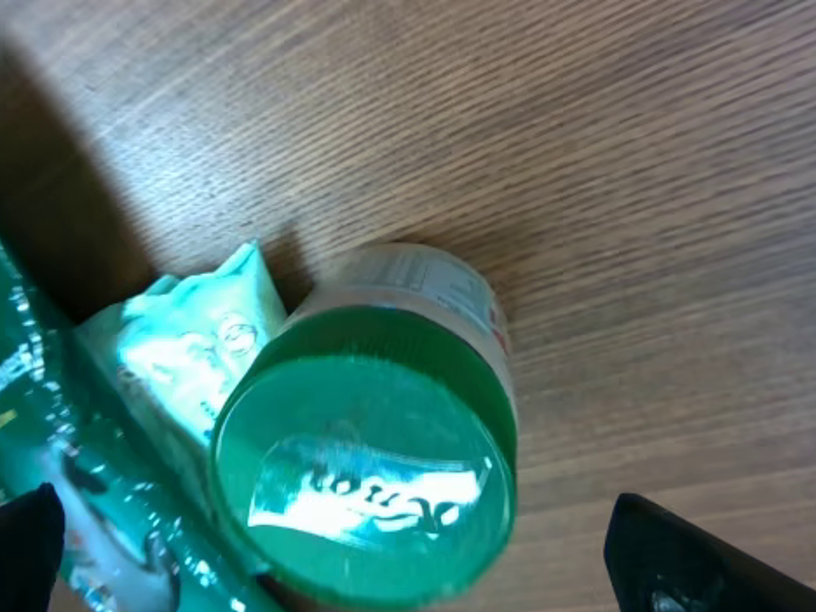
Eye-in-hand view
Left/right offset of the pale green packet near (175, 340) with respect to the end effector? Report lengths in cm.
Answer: left by 5.3 cm
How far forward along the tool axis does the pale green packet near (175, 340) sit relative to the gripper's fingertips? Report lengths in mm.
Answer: 92 mm
